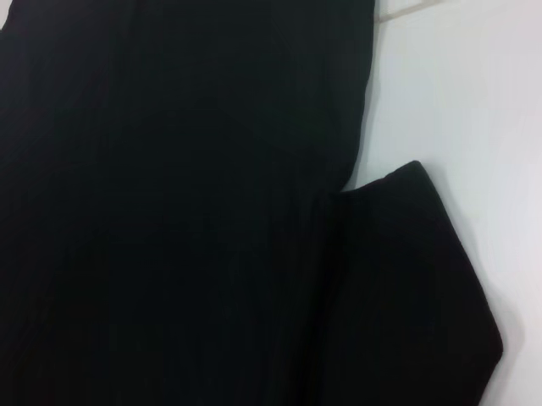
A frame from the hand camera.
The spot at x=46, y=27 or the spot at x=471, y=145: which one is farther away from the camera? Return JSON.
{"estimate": "spot at x=46, y=27"}
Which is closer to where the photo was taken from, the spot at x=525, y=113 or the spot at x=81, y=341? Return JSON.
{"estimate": "spot at x=525, y=113"}
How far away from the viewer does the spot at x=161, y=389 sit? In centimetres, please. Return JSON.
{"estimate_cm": 28.2}
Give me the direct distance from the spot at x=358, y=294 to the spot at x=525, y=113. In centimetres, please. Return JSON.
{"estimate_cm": 11.7}
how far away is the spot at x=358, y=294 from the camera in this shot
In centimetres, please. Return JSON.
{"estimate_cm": 24.5}
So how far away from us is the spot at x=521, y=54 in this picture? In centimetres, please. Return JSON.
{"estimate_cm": 26.3}
